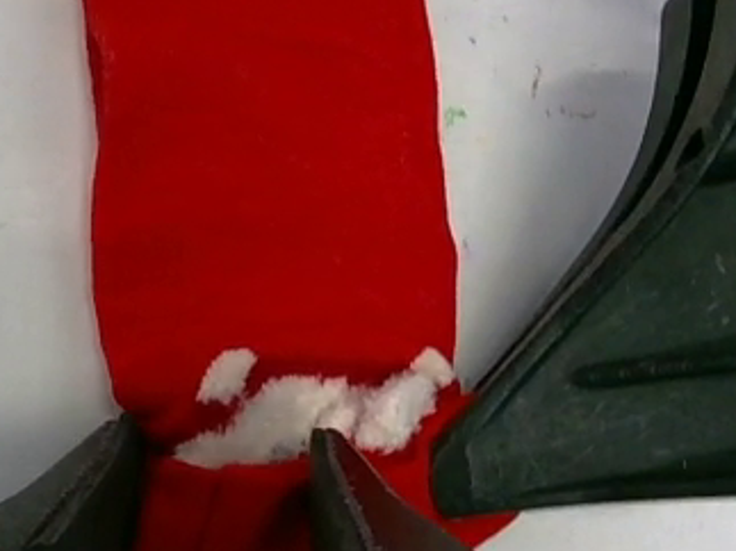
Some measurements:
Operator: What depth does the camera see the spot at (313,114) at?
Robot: 17.8 centimeters
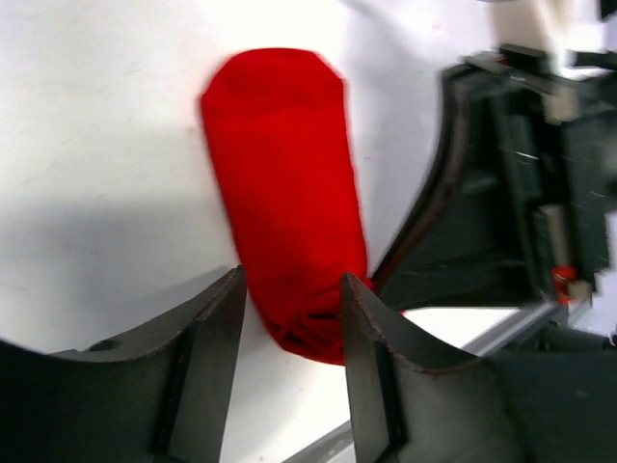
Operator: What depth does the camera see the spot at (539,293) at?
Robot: 15.8 centimeters
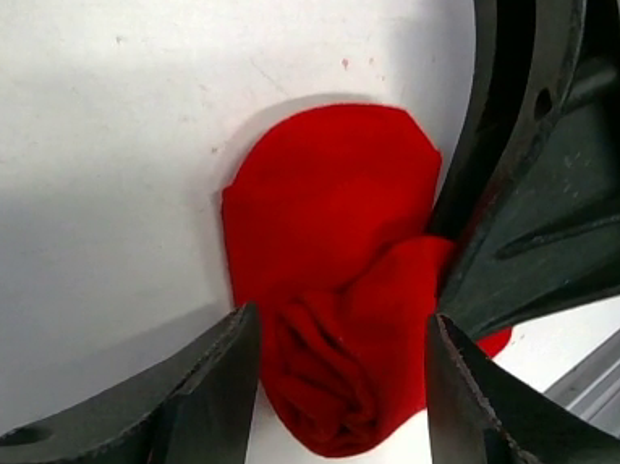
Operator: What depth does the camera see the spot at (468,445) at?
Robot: 8.4 centimeters
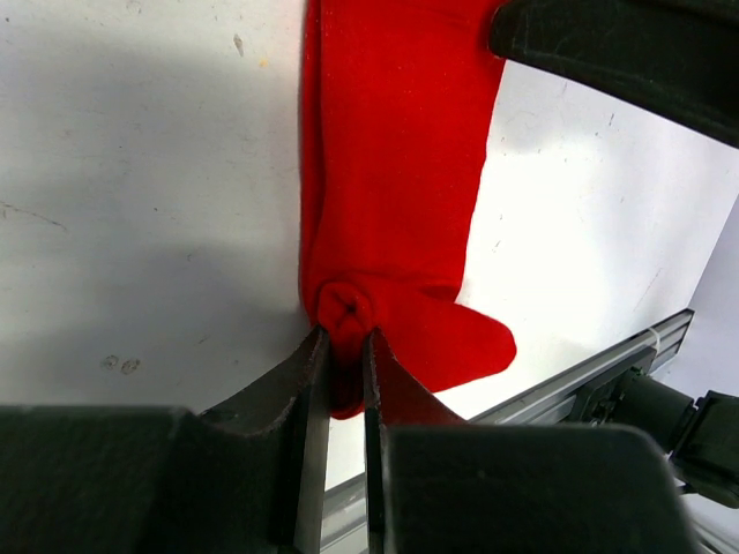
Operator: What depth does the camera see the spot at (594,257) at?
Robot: 30.8 centimeters
